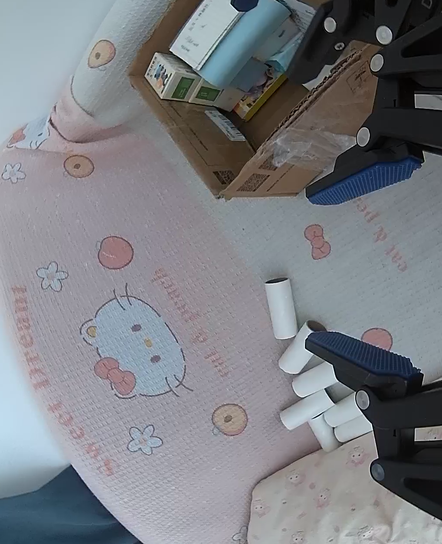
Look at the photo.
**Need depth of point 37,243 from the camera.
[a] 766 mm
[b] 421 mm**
b

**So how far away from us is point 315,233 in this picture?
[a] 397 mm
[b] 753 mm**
a

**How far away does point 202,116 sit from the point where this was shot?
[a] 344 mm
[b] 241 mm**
a

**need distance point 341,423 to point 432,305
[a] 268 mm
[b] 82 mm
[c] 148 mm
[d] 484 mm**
a

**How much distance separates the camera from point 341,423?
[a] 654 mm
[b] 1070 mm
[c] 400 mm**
c

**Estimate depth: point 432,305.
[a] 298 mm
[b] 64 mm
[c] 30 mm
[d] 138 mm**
a

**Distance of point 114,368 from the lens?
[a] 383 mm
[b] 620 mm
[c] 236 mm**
a

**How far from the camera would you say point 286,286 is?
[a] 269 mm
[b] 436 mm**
b

